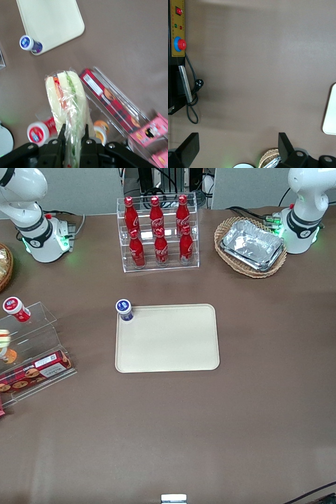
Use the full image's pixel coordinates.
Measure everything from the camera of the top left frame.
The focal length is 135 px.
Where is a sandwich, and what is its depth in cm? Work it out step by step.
Pixel: (66, 100)
Endpoints: (55, 122), (89, 115)
Size in the image = sqrt((89 - 55)**2 + (122 - 115)**2) = 35 px
Physical size ~ 4.4 cm
Depth = focal length * physical size / size in the image = 135 * 4.4 / 35 = 17.0 cm
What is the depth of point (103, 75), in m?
0.524
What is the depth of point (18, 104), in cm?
64.2
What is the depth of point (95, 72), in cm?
53.4
